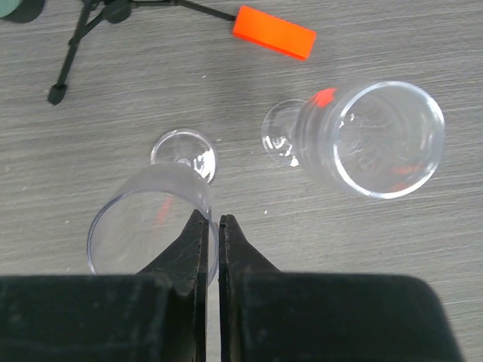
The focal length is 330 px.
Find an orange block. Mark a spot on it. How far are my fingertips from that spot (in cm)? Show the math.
Where the fingertips would meet: at (214, 219), depth ~ 14.9 cm
Orange block: at (260, 28), depth ~ 30.5 cm
Ahead = object depth - fingertip depth = 30.5 - 14.9 = 15.6 cm
Right of the fingertips ~ 4.0 cm
Down from the fingertips ~ -16.1 cm
Total distance = sqrt(ahead**2 + right**2 + down**2) = sqrt(15.6**2 + 4.0**2 + (-16.1)**2) = 22.8 cm
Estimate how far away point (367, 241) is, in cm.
36.2
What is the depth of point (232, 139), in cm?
33.4
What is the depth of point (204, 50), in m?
0.318
